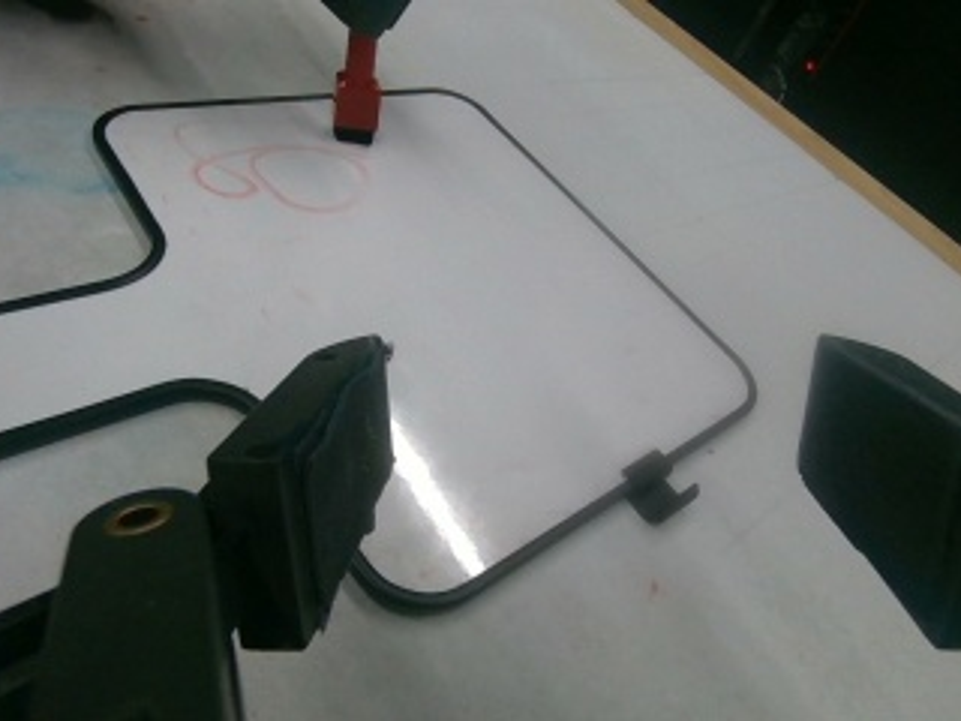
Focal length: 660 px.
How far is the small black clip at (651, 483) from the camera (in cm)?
19.2
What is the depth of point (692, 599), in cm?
17.7
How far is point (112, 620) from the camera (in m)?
0.05
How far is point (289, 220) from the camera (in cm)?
21.4
